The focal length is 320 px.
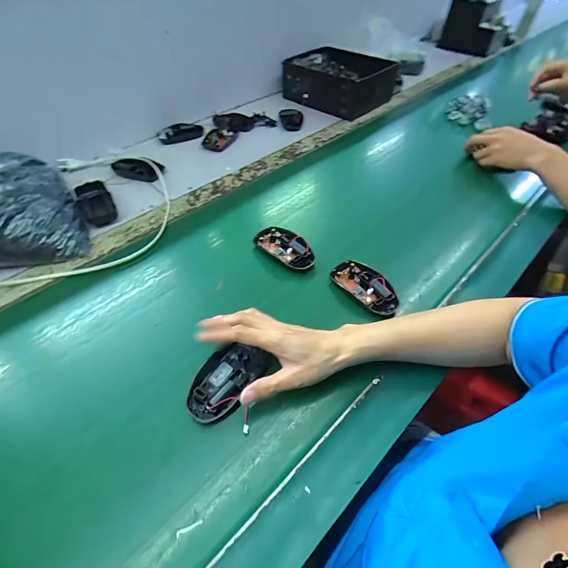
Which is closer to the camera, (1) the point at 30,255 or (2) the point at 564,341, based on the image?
(2) the point at 564,341

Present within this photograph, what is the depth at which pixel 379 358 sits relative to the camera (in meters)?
0.367

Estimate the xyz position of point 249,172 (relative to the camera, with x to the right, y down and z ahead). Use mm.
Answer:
(-68, -223, 648)

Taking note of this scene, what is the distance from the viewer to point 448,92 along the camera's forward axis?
3.166ft

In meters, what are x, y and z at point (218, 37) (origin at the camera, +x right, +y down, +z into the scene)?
(-0.138, -0.521, 0.685)

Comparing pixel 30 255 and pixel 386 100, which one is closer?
pixel 30 255

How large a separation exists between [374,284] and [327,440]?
0.214 metres

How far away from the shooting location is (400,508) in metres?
0.235

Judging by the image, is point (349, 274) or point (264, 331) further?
point (349, 274)

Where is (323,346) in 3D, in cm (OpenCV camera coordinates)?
(4.3, 6.7, 34.9)

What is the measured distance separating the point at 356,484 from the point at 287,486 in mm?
66

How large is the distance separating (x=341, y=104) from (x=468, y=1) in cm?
75.2

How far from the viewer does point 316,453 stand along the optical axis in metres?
0.335

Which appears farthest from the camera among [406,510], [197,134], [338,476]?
[197,134]

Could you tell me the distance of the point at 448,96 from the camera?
96.2 centimetres

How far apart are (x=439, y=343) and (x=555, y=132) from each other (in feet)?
2.419

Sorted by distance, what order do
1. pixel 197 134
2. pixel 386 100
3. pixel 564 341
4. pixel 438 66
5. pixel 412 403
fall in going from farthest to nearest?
pixel 438 66, pixel 386 100, pixel 197 134, pixel 412 403, pixel 564 341

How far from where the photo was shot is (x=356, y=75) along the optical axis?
77.8cm

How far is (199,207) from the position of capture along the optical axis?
0.585 metres

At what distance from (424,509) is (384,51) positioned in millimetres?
1282

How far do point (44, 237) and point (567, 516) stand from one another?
1.952 feet

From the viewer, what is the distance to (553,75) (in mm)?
732

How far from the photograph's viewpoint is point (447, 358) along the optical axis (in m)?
0.371
